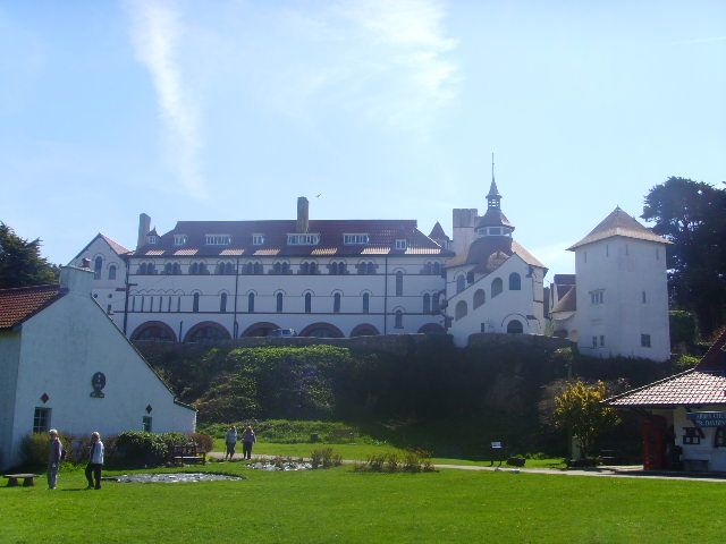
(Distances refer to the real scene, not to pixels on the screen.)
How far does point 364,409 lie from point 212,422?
10.1m

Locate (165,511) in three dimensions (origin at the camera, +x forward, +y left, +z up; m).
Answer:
(17.83, 4.33, -5.25)

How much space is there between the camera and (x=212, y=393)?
5594 cm

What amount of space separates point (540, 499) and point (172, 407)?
71.5 ft

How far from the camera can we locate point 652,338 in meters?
57.0

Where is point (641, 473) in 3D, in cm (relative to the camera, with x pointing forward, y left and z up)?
(2892, -989, -715)

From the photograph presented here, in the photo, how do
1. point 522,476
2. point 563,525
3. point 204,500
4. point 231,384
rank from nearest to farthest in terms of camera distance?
point 563,525 → point 204,500 → point 522,476 → point 231,384

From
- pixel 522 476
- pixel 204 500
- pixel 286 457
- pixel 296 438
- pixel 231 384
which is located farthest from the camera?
pixel 231 384

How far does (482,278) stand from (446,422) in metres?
13.6

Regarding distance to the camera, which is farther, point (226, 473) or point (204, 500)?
point (226, 473)

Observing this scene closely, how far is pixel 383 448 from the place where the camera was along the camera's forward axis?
1713 inches

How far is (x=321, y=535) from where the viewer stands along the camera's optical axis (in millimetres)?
14992

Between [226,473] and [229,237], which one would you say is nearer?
[226,473]

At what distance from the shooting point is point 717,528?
50.3 ft

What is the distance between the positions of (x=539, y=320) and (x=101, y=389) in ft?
118

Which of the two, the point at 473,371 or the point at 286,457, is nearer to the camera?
the point at 286,457

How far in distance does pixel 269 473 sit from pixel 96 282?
172 ft

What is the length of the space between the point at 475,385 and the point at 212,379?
18.8m

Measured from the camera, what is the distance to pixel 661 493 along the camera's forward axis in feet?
68.4

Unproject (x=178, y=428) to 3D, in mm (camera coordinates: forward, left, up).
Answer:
(37688, 8529, -7270)

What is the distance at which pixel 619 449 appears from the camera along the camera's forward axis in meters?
41.7

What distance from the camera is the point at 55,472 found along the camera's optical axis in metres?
22.5

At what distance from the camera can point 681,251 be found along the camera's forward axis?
220 ft
